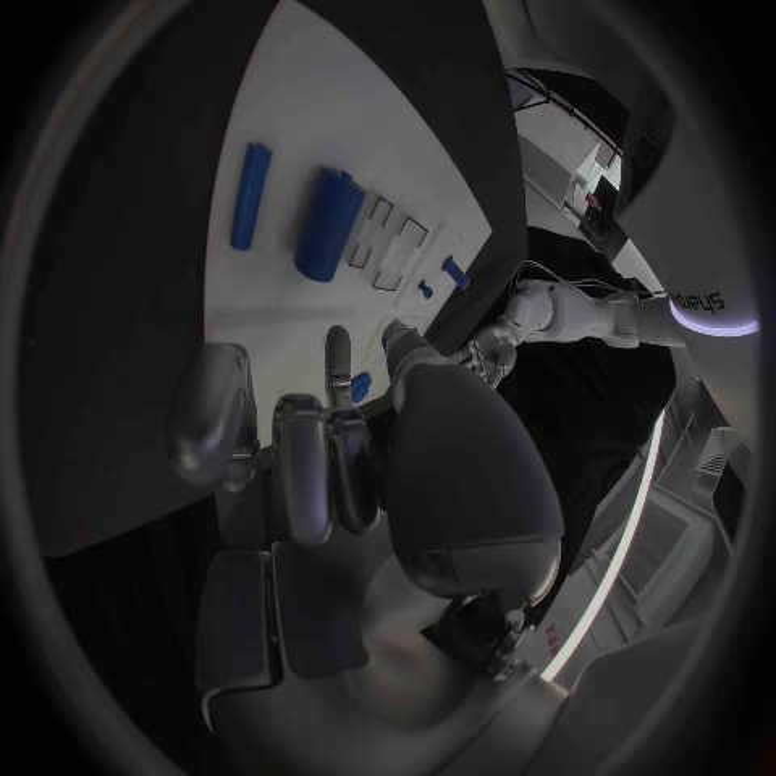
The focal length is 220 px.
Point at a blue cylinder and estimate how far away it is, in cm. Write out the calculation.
Position in the image: (335, 206)
Edges: (313, 278), (345, 173)
Span in pixels = sqrt((345 - 313)^2 + (278 - 173)^2) = 110 px
Actual span ≈ 6.1 cm
Distance from the camera = focal length * actual span / span in pixels = 220 * 6.1 / 110 = 12.2 cm
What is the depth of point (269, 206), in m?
0.11
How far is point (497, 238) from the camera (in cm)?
36.2
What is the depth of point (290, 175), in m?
0.10
